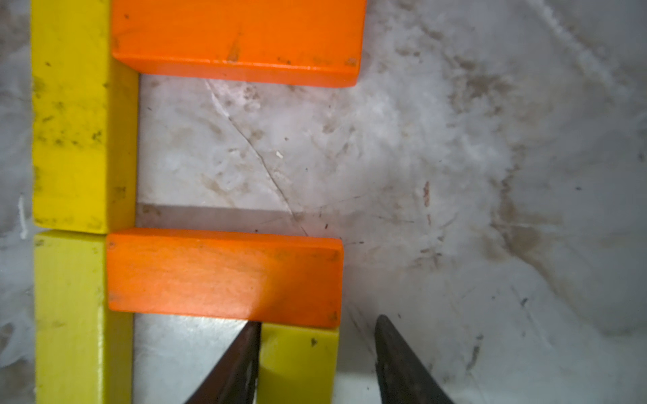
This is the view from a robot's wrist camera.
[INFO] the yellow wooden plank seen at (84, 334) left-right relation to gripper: Left
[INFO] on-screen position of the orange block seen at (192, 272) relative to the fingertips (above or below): Above
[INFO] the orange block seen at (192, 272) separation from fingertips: 5.5cm
